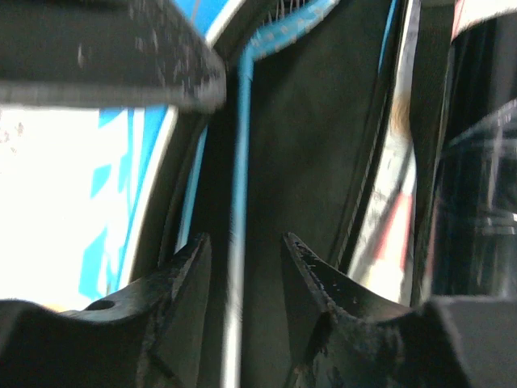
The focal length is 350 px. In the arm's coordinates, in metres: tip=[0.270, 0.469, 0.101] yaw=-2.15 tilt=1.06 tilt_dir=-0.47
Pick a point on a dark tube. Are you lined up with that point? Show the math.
Dark tube: pixel (506, 238)
Going straight down, the gripper lands at: (267, 247)
Error right in the image ~ 0.119 m
Error up in the image ~ 0.001 m
Image right, in the arm's axes = (cos(yaw), sin(yaw)) = (cos(-2.15), sin(-2.15)) = (-0.547, -0.837)
Image up, in the arm's axes = (-sin(yaw), cos(yaw)) = (0.837, -0.547)
Move = error right * image right + error up * image up = 0.119 * (-0.547, -0.837) + 0.001 * (0.837, -0.547) = (-0.064, -0.100) m
Target = tip + move = (0.270, 0.469) + (-0.064, -0.100) = (0.206, 0.369) m
Distance to move = sqrt((-0.064)**2 + (-0.100)**2) = 0.119 m
Lined up (within 0.02 m)? 0.119 >= 0.02, so no
